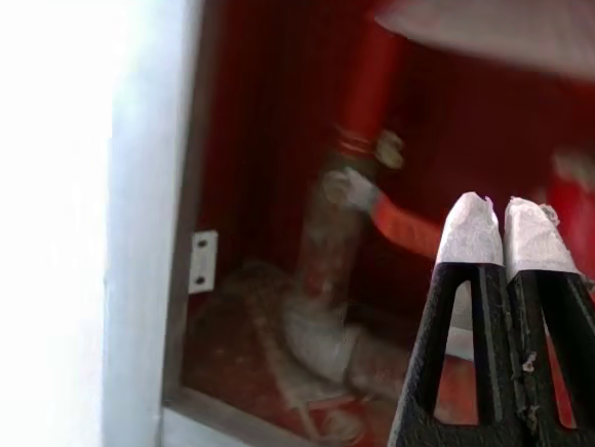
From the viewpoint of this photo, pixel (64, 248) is 72.2 cm away.
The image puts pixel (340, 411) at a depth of 43.6 cm.
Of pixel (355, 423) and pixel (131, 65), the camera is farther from pixel (355, 423).
